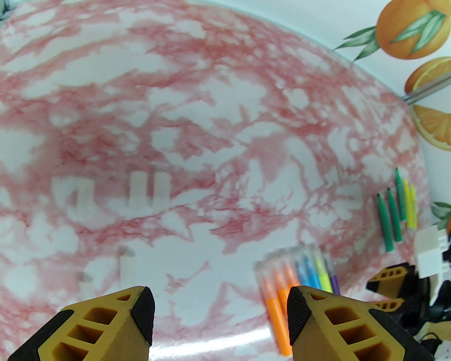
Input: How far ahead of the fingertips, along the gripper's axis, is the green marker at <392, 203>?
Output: Roughly 24 cm.
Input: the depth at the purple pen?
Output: Roughly 29 cm.
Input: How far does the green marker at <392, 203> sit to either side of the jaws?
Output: Right 36 cm.
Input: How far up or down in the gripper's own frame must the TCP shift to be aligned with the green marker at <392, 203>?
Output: Down 13 cm.
